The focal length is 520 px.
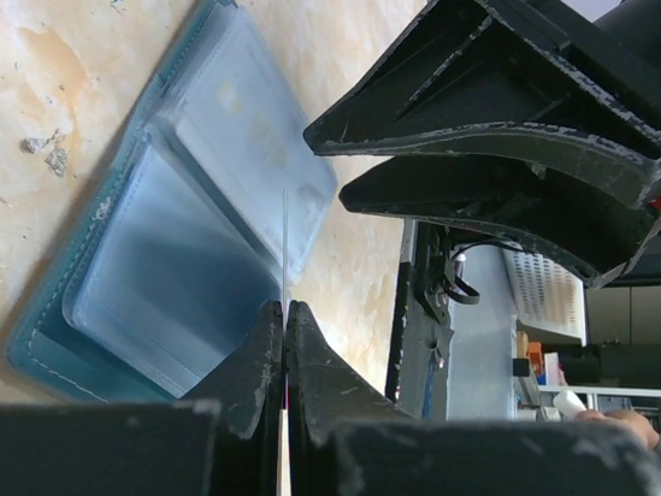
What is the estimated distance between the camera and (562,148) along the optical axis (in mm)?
167

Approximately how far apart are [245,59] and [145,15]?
0.04m

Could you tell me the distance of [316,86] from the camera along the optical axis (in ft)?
0.93

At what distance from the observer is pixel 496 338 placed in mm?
744

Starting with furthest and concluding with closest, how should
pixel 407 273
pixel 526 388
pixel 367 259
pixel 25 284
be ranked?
pixel 526 388, pixel 407 273, pixel 367 259, pixel 25 284

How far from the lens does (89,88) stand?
0.14 meters

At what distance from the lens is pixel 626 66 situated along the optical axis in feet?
0.56

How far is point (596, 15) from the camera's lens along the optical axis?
635mm

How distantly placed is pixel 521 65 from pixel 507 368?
70.4 centimetres

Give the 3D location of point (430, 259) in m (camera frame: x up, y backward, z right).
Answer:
(-0.009, -0.433, 0.080)

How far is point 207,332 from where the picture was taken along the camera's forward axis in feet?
0.53

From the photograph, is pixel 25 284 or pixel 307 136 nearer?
pixel 25 284

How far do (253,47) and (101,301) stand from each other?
0.11 meters

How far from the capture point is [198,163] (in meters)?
0.17

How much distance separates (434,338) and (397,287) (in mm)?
67

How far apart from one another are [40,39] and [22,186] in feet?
0.13

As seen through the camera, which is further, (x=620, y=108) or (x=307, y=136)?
(x=307, y=136)

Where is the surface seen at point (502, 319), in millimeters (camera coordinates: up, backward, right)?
(-107, -805, 256)

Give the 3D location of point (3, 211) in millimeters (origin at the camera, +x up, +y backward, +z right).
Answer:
(9, -116, -77)

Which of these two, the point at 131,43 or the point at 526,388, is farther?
the point at 526,388

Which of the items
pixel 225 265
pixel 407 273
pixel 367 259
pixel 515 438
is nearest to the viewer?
pixel 515 438

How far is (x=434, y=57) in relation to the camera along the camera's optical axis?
0.20m

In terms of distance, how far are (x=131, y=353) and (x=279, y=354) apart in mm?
50
